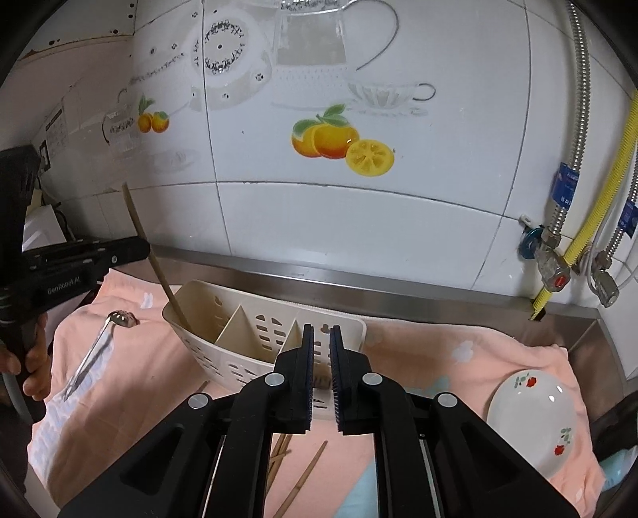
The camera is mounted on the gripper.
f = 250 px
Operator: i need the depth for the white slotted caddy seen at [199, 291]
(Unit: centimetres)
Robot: About 25.3 centimetres.
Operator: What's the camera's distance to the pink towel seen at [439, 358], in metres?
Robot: About 0.308 metres.
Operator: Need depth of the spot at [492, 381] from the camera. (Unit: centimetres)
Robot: About 26.7 centimetres.
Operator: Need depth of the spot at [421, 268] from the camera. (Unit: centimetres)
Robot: About 27.5 centimetres.
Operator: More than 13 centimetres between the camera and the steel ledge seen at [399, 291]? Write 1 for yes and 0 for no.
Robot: 1
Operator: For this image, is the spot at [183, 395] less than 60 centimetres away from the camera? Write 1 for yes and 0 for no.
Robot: 1
